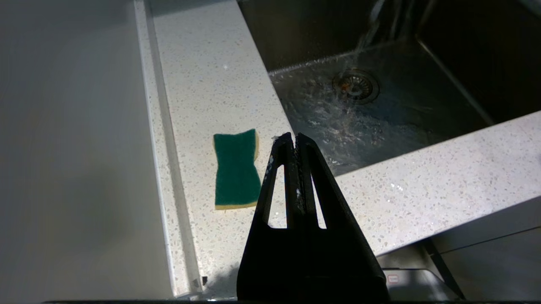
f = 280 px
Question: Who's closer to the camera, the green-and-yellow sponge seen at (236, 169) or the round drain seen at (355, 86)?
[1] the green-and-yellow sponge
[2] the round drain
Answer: [1]

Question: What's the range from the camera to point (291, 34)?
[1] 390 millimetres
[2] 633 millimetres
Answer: [2]

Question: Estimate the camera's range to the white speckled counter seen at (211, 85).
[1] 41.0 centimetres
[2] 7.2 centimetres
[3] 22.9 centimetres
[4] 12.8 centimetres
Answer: [1]

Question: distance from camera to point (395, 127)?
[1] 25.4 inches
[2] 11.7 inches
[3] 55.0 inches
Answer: [1]

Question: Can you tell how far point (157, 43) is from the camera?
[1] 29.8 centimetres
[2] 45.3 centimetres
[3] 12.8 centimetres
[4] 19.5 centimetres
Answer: [2]

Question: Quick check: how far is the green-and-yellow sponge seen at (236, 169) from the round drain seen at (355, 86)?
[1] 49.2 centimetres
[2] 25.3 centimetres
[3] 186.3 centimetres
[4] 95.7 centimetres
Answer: [1]

